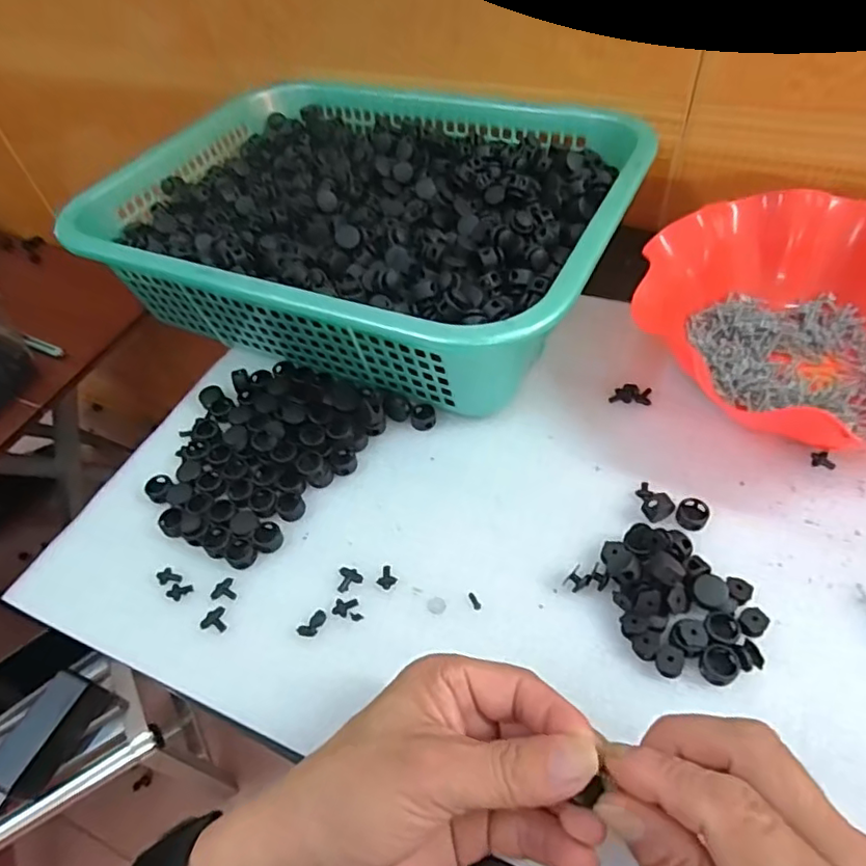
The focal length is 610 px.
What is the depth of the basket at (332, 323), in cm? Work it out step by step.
Edge pixels: (60, 210), (540, 354)
True size ≈ 39.5 cm
Apparent size = √((540 − 60)² + (354 − 210)²) = 501 px
Depth = focal length × true size / apparent size = 610 × 39.5 / 501 = 48.1 cm
